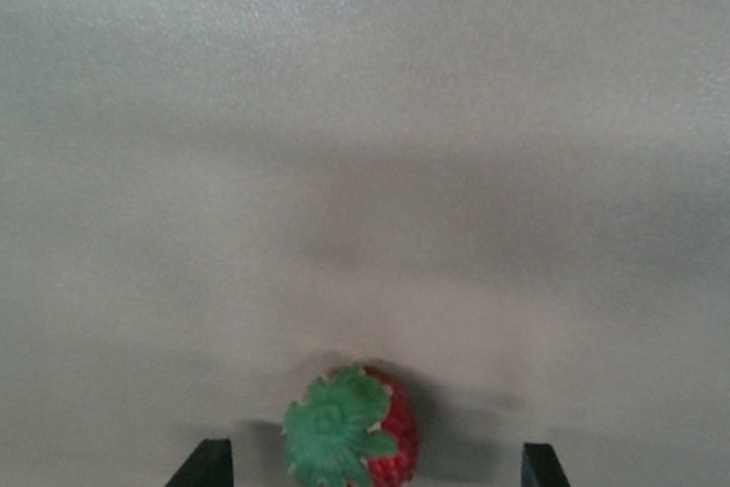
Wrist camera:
Would the strawberry at (353, 433) go between two walls 7 centimetres apart? Return a boolean.
=> True
I'd like the distance from the camera to the strawberry at (353, 433). Answer in centimetres. Roughly is fine. Just the number.
=> 14
